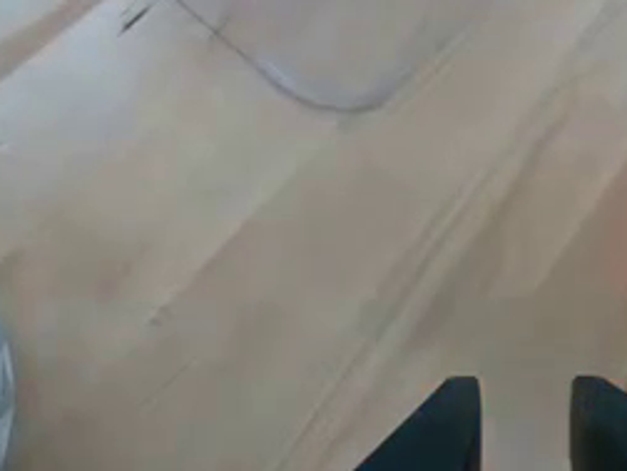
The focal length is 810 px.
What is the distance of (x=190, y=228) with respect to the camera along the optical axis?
10.64 inches

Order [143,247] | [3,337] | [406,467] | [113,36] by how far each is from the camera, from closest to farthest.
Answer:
[406,467] → [3,337] → [143,247] → [113,36]

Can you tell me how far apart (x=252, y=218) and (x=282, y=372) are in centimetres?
5.3

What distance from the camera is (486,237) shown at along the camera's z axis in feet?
0.926

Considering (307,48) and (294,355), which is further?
(307,48)

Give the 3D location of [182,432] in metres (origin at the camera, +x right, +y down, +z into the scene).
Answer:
(-0.037, 0.058, 0.245)

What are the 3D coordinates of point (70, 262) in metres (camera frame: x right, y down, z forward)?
(-0.072, 0.009, 0.261)

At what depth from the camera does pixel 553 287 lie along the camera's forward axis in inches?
10.96

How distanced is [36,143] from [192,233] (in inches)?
2.21

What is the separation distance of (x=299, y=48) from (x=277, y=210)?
6.5cm

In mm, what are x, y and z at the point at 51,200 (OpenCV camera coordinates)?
(-79, -10, 268)

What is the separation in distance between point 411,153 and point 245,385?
0.334ft

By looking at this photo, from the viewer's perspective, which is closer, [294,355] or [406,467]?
[406,467]

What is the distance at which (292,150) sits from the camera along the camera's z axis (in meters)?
0.286

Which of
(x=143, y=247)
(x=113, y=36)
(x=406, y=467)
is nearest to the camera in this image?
(x=406, y=467)

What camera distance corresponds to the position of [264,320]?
0.857ft

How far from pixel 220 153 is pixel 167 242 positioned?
36 mm

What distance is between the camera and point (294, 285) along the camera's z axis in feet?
0.875

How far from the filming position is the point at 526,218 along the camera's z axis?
0.944 ft

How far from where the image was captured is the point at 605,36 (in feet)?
1.071

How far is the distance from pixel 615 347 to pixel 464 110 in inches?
4.11

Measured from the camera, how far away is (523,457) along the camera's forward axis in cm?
25.3

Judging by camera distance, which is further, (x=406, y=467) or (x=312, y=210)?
(x=312, y=210)
